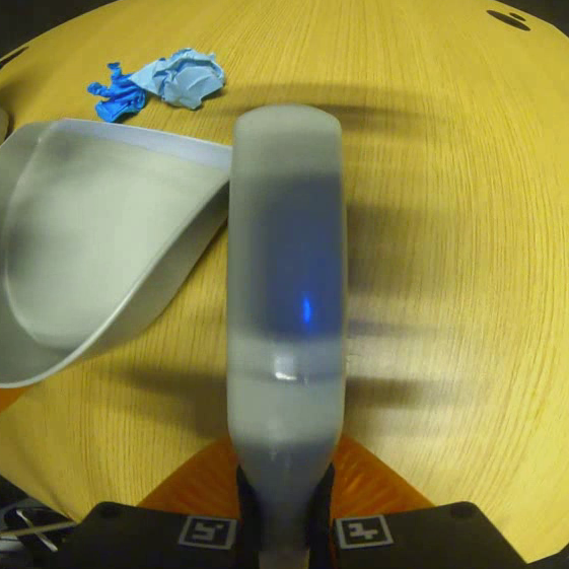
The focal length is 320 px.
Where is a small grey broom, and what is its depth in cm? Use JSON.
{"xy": [286, 289], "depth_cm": 8.1}
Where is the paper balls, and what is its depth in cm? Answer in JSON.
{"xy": [165, 85], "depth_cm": 13.7}
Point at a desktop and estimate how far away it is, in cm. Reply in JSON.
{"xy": [519, 237], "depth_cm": 12.8}
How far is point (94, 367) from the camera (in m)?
0.175
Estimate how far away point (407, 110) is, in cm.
13.9
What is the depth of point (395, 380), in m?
0.137
